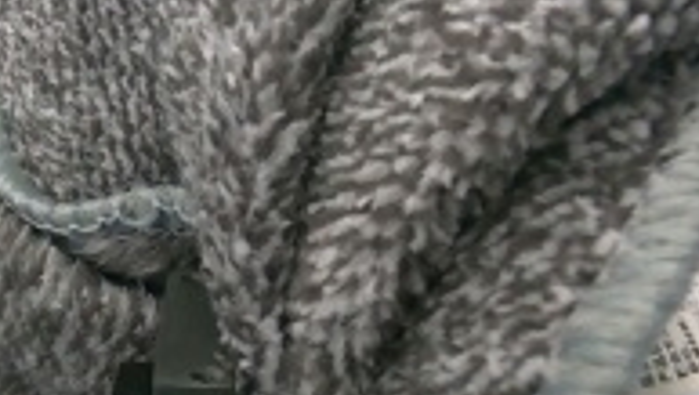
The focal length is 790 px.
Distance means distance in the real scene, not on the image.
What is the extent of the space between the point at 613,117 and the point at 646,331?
0.061 ft

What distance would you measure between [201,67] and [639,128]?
0.04 m

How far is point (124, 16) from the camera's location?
8.9 cm

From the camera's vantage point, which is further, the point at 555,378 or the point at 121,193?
the point at 121,193

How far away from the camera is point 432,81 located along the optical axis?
0.07m

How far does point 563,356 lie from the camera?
65 millimetres

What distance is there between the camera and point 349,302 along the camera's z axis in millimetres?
69

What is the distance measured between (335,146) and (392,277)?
1.3 centimetres

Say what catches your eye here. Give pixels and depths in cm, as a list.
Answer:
- grey towel (403, 150): 6.9 cm

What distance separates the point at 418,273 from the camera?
0.07 metres

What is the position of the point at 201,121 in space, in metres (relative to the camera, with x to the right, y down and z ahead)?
(-0.015, -0.007, 0.076)

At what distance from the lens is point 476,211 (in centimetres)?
7.1

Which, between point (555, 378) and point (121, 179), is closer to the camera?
point (555, 378)

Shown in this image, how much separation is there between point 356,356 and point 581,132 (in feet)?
0.09

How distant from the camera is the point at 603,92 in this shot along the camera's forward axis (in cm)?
7.2

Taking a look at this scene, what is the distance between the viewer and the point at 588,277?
68 mm

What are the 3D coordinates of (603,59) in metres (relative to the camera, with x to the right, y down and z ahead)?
(0.020, -0.011, 0.069)
